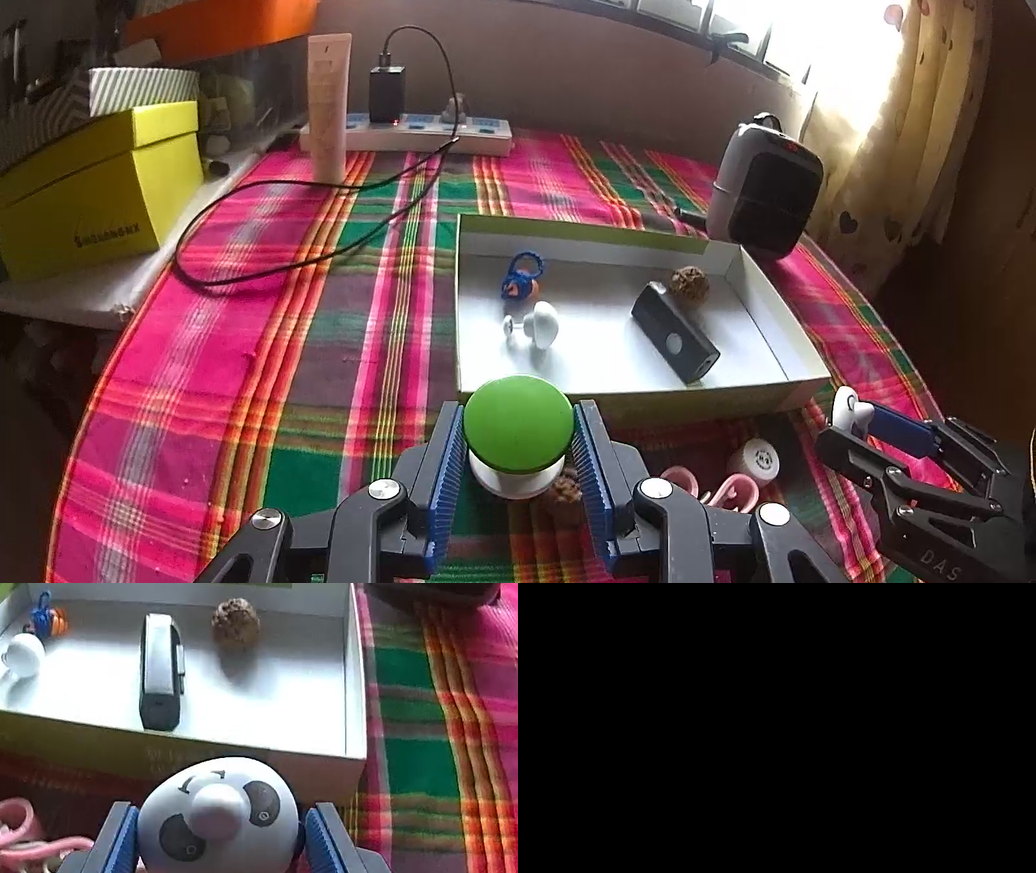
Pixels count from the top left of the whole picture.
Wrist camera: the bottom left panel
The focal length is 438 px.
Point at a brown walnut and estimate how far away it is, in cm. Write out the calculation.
Pixel: (237, 622)
Edge pixels: (213, 614), (259, 628)
Size in pixels = sqrt((259 - 213)^2 + (628 - 614)^2) = 48 px
Real size ≈ 2.8 cm
Distance = focal length * real size / size in pixels = 438 * 2.8 / 48 = 25.5 cm
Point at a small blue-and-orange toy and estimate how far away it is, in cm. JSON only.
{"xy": [45, 616], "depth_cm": 26.8}
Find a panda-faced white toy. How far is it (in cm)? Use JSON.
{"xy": [217, 830], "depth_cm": 10.6}
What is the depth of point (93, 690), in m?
0.239
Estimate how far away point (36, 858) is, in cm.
15.3
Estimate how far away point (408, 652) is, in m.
0.257
